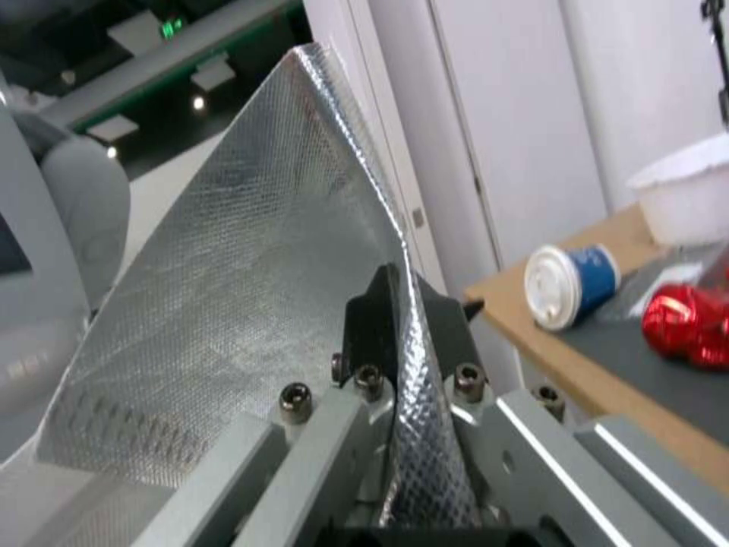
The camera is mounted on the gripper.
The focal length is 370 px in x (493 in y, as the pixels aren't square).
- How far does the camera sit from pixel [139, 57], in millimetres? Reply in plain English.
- In camera coordinates, pixel [139, 57] has a depth of 3112mm.
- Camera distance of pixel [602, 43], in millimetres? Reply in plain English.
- The estimated depth of pixel [602, 43] from the camera is 1093mm.
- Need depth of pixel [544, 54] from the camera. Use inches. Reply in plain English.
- Pixel [544, 54] is at a depth of 46.8in.
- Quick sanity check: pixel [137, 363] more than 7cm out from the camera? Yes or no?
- Yes.
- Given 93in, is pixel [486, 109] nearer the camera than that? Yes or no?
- Yes.
